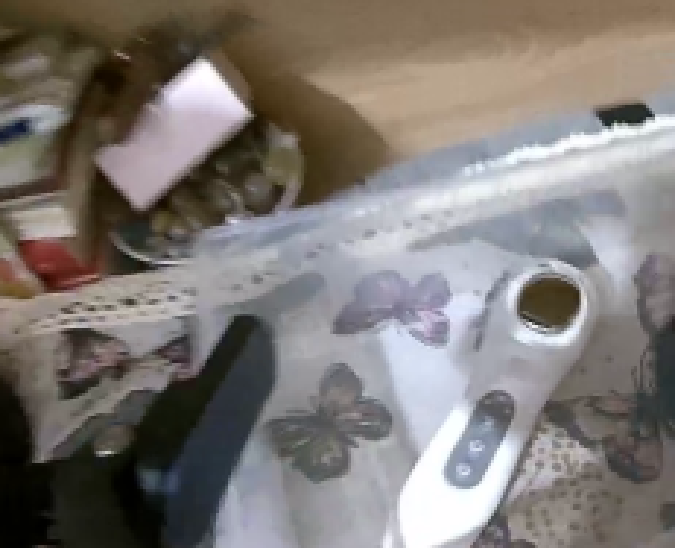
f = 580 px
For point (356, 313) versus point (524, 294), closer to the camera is point (524, 294).
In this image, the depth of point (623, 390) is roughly 22.3 cm.
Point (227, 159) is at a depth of 27.5 cm.
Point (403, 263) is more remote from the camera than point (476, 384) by 6.9 cm.
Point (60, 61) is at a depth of 23.3 cm.
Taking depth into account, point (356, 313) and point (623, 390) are 12.6 cm apart.
